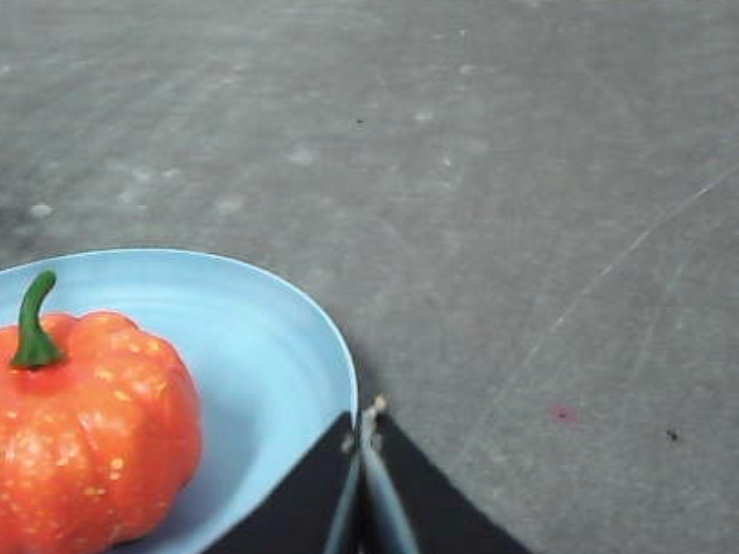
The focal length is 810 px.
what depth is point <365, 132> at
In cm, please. Approx. 49.7 centimeters
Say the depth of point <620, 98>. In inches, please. Approx. 20.4 inches
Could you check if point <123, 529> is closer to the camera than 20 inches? Yes
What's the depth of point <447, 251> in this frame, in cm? Approx. 38.5 centimeters
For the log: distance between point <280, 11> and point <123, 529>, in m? Approx. 0.558 meters
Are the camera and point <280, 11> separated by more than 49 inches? No
